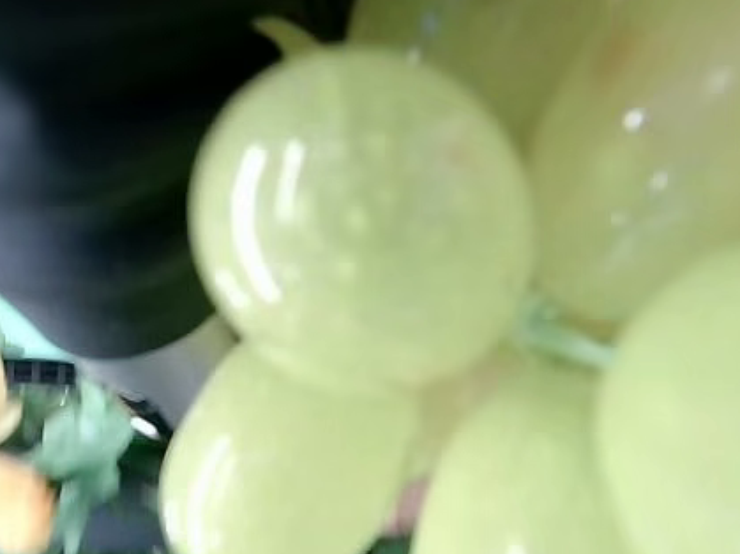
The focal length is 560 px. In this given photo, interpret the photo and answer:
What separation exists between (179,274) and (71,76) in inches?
1.15

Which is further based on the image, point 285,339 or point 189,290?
point 189,290

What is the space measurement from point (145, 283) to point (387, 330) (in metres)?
0.04

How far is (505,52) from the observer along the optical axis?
6.4cm

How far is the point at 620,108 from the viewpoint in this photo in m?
0.06

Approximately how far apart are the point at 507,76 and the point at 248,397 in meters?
0.05

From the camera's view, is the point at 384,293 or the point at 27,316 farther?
the point at 27,316

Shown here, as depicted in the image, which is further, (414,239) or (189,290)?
(189,290)

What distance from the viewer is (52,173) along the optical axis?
59 millimetres

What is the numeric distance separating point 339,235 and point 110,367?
5.6 centimetres

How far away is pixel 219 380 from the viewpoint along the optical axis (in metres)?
0.07

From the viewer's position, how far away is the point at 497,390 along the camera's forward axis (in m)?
0.06

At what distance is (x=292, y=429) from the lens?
64mm

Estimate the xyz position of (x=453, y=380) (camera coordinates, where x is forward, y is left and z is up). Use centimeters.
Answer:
(6.4, -1.0, -1.2)

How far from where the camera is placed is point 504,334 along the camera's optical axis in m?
0.06

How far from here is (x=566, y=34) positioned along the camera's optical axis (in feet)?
0.21

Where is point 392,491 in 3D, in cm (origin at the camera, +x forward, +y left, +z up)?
(6.9, -0.3, -2.7)

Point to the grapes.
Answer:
(527,311)
